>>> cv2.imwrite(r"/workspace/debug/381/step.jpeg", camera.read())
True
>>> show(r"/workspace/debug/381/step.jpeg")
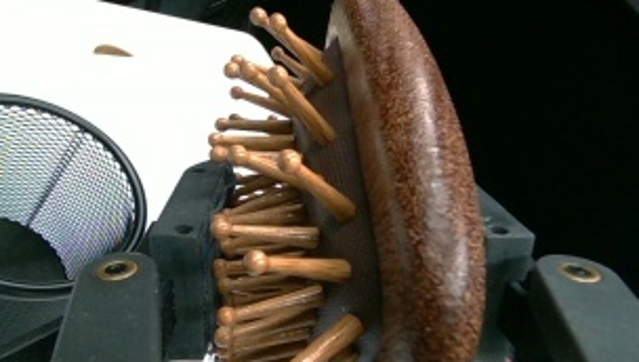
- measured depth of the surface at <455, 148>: 7 centimeters
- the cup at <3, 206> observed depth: 23 centimeters
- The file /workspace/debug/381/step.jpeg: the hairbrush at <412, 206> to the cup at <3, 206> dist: 24 centimeters
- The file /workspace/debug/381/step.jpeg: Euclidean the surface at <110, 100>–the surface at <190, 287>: 32 centimeters
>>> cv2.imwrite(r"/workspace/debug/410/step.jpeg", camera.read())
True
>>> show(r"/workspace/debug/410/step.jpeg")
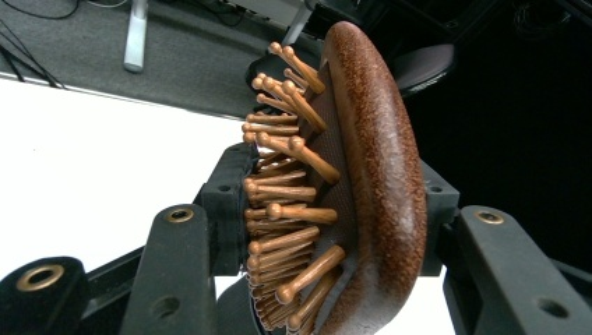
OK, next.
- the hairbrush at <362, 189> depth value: 7 centimeters
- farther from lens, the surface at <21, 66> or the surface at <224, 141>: the surface at <21, 66>
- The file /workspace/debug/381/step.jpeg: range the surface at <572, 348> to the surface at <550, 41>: 119 centimeters
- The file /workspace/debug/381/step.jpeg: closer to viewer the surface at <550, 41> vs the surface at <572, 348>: the surface at <572, 348>
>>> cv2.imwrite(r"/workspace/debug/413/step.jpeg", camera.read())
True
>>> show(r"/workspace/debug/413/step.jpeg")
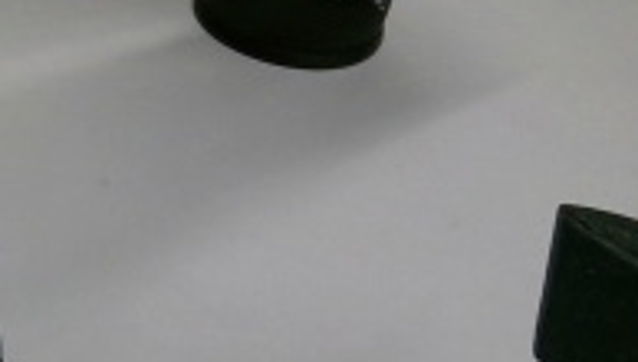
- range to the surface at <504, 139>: 29 centimeters
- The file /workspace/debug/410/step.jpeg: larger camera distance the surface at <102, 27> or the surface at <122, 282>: the surface at <102, 27>
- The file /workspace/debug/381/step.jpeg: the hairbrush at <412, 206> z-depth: 7 centimeters
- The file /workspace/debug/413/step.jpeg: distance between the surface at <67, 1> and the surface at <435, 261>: 18 centimeters
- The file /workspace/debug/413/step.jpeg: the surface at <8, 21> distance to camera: 27 centimeters
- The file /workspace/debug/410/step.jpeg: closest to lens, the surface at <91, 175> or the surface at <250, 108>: the surface at <91, 175>
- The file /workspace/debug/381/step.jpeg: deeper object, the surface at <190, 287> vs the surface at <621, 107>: the surface at <621, 107>
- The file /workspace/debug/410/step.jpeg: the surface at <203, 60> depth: 154 centimeters
